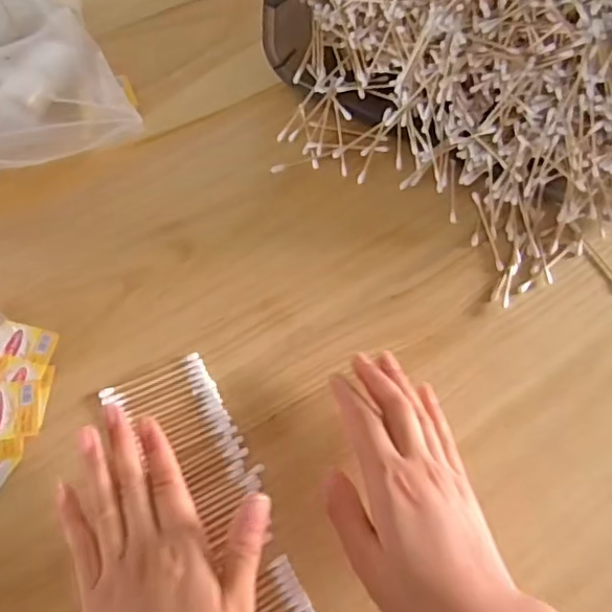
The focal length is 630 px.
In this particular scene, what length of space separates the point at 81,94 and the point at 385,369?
0.321m

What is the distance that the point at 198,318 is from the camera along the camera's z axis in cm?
46.9

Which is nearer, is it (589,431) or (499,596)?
(499,596)

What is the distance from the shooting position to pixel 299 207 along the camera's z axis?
510 mm

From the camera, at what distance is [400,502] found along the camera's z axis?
14.08 inches

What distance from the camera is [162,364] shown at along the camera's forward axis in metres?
0.453

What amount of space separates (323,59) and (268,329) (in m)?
0.254

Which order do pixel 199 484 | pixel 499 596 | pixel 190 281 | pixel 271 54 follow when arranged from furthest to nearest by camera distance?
1. pixel 271 54
2. pixel 190 281
3. pixel 199 484
4. pixel 499 596

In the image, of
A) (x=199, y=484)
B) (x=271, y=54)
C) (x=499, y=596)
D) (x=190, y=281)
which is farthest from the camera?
(x=271, y=54)

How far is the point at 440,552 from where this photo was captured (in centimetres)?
34.5

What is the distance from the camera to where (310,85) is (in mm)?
547

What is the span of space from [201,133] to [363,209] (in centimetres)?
15.3

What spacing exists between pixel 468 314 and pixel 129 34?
0.403 metres

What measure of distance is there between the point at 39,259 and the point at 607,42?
0.465 m

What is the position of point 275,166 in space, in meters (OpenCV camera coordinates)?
(-0.026, -0.118, 0.521)

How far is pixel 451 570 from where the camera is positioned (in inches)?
13.37

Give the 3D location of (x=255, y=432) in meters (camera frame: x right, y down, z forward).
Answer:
(-0.034, 0.084, 0.440)

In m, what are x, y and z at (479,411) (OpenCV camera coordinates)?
(0.120, 0.071, 0.452)

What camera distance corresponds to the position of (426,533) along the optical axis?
0.350 meters

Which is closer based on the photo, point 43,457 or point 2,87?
point 43,457

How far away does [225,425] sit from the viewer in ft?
1.441

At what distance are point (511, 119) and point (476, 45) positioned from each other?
0.235ft

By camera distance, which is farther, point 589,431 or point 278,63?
point 278,63
